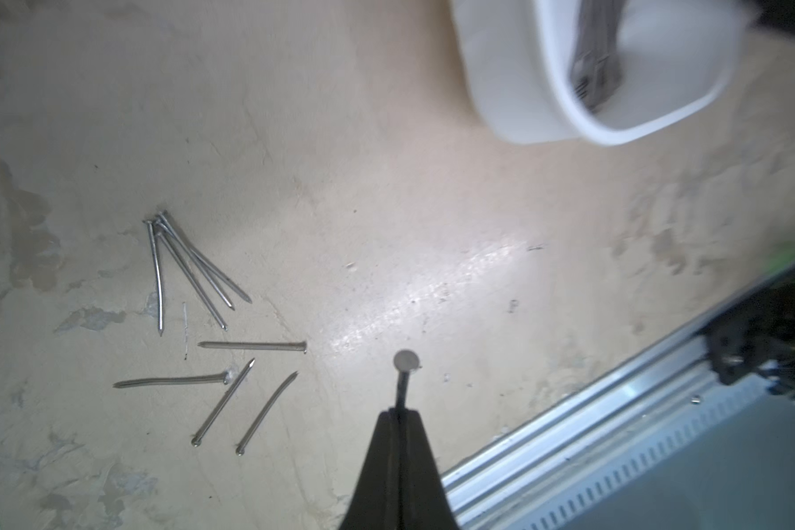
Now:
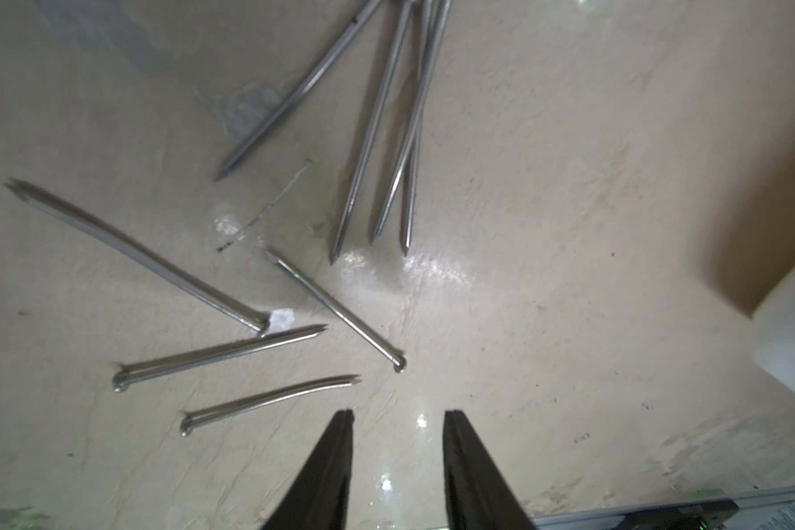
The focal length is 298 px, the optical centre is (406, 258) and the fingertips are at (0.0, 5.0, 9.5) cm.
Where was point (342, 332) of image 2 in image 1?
[264, 356]
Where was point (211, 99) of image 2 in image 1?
[140, 312]
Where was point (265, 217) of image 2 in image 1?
[188, 334]
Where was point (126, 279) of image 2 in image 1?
[167, 395]
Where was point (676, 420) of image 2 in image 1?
[594, 233]
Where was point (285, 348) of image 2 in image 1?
[248, 382]
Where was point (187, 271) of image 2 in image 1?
[182, 376]
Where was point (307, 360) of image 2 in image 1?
[263, 381]
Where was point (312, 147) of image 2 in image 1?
[180, 297]
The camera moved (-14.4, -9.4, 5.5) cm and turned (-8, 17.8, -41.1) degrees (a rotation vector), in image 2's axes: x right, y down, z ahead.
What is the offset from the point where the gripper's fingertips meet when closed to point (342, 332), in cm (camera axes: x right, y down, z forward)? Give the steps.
Match in image 1: (264, 356)
Lens distortion: small
Corrected for the turn = (264, 356) rotated by (8, -17.8, 41.1) degrees = (111, 152)
Disparity in x = 111 - 342 = -231 px
Pixels from centre = 111 - 406 = -295 px
Depth = (focal length × move right - pixels from centre × move ahead) / disparity = (298 × (-14.4) - (-295) × 5.5) / (-231) = (-4291.2 - (-1622.5)) / (-231) = -2668.7 / (-231) = 11.6 cm
Right of the camera ≈ -2.5 cm
Down from the camera ≈ 2.7 cm
Offset = (right, down, depth) - fingertips = (-2.5, 2.7, 11.6) - (0.0, 5.0, 9.5) = (-2.5, -2.3, 2.1) cm
Between the fingers? no
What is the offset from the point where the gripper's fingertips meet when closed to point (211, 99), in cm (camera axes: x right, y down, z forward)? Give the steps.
Match in image 1: (140, 312)
Lens distortion: small
Corrected for the turn = (140, 312) rotated by (8, -17.8, 41.1) degrees = (-41, -38)
Disparity in x = -41 - 211 = -252 px
Pixels from centre = -41 - 406 = -447 px
Depth = (focal length × move right - pixels from centre × move ahead) / disparity = (298 × (-14.4) - (-447) × 5.5) / (-252) = (-4291.2 - (-2458.5)) / (-252) = -1832.7 / (-252) = 7.3 cm
Right of the camera ≈ -4.8 cm
Down from the camera ≈ -3.6 cm
Offset = (right, down, depth) - fingertips = (-4.8, -3.6, 7.3) - (0.0, 5.0, 9.5) = (-4.8, -8.6, -2.2) cm
Between the fingers? no
